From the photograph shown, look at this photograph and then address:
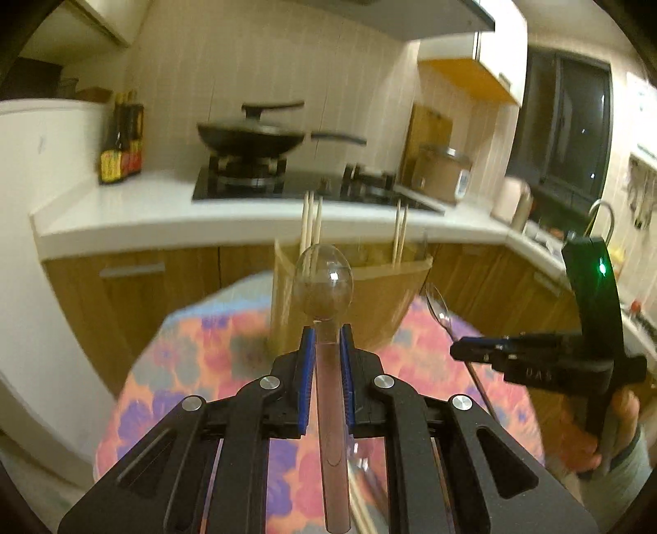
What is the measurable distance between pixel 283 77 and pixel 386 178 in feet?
1.891

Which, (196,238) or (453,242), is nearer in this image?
(196,238)

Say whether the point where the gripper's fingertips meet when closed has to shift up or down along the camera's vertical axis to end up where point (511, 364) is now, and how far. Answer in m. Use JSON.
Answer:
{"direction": "down", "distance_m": 0.029}

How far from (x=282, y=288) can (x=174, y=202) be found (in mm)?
351

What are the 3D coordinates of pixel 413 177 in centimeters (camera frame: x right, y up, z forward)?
(39.4, 44.1, 106.8)

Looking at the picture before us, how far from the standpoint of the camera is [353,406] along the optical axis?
69mm

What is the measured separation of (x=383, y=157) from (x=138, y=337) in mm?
1215

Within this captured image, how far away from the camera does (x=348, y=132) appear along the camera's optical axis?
990mm

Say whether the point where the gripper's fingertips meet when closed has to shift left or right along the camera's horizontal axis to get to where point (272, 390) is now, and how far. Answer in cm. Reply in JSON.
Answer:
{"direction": "left", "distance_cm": 1.8}

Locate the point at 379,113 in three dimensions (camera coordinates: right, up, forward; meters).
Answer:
(0.236, 0.741, 0.988)

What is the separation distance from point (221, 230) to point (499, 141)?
1.610 meters

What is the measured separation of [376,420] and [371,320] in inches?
9.44

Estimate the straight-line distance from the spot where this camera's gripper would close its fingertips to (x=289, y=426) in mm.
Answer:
69

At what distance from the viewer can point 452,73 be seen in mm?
881

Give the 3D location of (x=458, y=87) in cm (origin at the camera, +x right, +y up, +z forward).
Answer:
(76.5, 109.1, 104.2)

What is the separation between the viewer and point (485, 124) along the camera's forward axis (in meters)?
1.119

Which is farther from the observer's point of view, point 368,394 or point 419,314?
point 419,314

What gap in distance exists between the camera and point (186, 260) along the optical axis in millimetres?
406

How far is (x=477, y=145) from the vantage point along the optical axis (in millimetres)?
1206

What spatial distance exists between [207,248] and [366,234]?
0.327 meters

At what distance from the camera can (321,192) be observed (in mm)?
603

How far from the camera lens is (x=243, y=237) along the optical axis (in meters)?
0.425

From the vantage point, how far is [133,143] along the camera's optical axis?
1.714 ft

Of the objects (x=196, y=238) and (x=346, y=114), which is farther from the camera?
(x=346, y=114)

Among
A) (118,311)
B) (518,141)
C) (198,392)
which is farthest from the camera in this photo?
(518,141)

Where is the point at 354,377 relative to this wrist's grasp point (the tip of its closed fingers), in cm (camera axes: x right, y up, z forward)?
(0.9, -0.2, -4.7)

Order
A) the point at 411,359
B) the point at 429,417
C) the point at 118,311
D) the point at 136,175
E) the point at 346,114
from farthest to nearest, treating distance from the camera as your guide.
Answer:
1. the point at 346,114
2. the point at 136,175
3. the point at 118,311
4. the point at 411,359
5. the point at 429,417
